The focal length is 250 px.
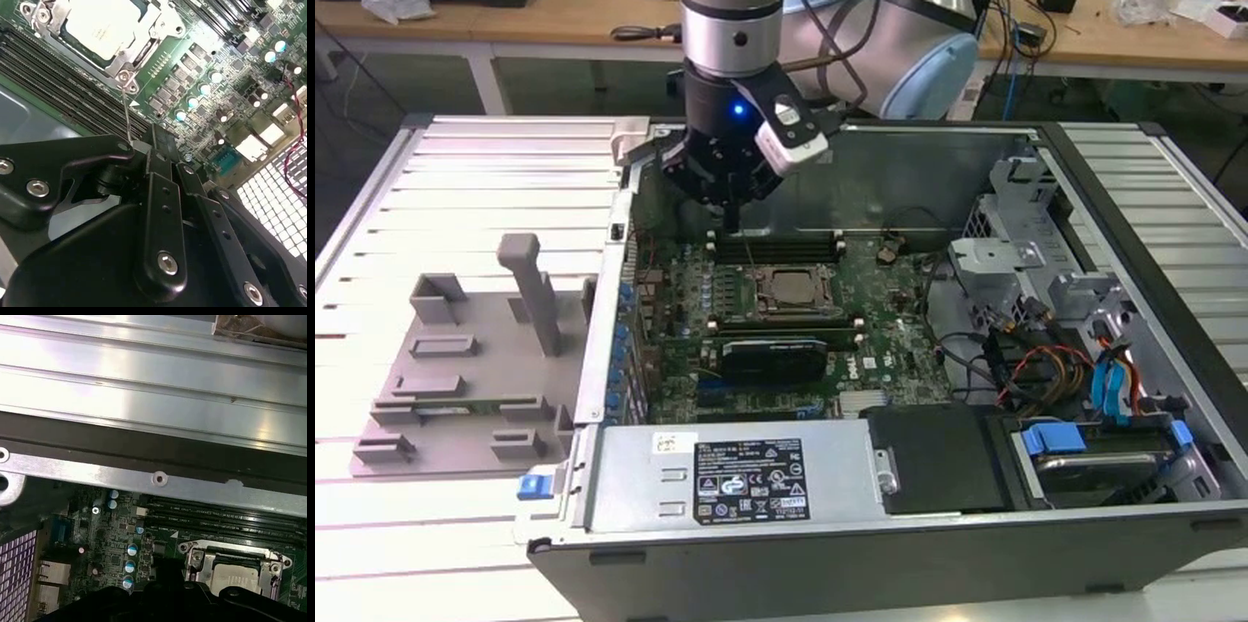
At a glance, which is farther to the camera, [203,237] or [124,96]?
[124,96]

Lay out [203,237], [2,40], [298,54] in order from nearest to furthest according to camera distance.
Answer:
[203,237]
[2,40]
[298,54]

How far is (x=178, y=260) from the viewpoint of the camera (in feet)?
0.216

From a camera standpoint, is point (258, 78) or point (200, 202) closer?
point (200, 202)

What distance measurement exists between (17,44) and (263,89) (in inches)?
7.73

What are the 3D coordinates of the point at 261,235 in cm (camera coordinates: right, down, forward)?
(4.2, 3.2, 10.0)

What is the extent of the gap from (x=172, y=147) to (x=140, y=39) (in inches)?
3.60

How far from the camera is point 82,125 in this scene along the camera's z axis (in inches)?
8.80

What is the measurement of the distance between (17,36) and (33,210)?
0.557 feet

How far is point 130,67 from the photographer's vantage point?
0.641 ft

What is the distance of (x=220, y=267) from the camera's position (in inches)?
2.83

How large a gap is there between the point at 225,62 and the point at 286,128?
7.4 cm

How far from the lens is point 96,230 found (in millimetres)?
71

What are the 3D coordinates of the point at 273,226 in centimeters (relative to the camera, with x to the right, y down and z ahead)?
(8.2, 4.9, 17.6)

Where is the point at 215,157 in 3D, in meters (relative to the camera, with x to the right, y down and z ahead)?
(0.059, 0.004, 0.248)

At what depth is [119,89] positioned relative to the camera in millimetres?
208

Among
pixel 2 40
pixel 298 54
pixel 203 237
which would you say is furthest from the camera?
pixel 298 54

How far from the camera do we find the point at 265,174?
206mm

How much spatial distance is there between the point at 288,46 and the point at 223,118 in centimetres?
7.2

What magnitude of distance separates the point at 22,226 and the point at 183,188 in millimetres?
65

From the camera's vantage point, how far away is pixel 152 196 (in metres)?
0.086

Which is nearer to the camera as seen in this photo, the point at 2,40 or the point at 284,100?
the point at 2,40

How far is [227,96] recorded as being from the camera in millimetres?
217
